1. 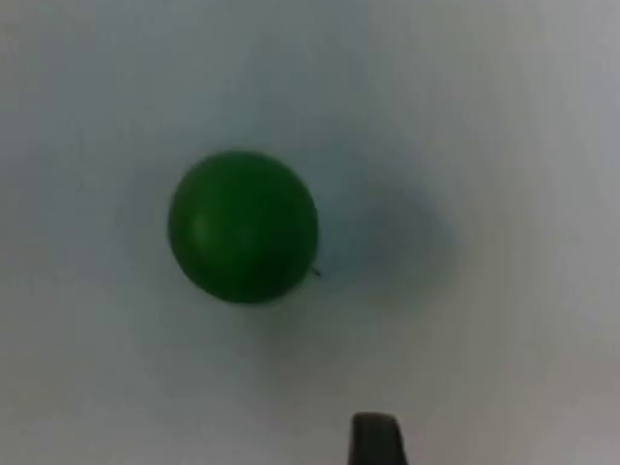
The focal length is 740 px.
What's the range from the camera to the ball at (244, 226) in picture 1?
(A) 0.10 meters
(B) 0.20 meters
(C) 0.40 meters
(B) 0.20 meters
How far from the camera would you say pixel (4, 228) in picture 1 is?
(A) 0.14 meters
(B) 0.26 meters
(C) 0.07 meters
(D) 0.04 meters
(B) 0.26 meters
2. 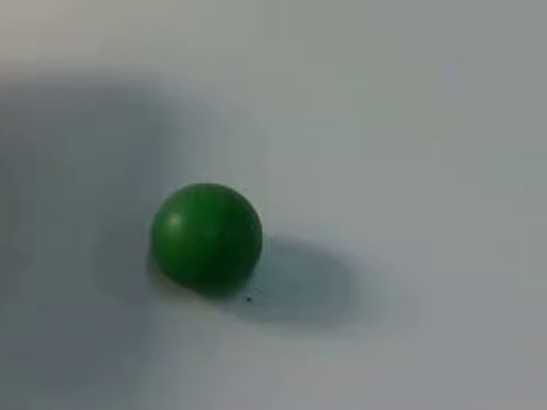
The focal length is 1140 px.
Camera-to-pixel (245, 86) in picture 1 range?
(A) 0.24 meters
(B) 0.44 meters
(A) 0.24 meters
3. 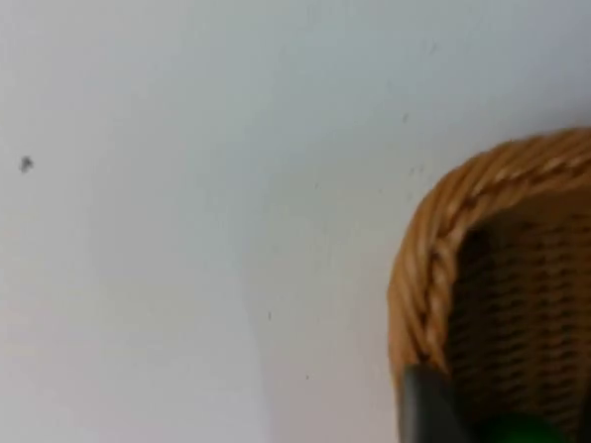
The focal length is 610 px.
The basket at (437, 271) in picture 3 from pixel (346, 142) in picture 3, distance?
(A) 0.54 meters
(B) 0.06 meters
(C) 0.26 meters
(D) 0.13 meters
(B) 0.06 meters
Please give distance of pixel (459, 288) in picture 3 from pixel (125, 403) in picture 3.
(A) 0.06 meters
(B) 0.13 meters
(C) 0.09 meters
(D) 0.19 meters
(B) 0.13 meters
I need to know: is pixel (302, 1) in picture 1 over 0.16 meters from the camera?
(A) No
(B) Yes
(B) Yes
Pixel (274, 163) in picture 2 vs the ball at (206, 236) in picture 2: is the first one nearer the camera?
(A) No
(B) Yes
(A) No
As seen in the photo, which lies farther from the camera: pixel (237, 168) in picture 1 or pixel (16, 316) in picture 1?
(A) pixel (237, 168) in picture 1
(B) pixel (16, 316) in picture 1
(B) pixel (16, 316) in picture 1
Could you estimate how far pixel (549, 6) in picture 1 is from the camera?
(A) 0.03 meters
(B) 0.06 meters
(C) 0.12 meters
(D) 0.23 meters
(D) 0.23 meters
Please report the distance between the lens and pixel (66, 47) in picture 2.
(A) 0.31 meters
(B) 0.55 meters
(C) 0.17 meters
(B) 0.55 meters
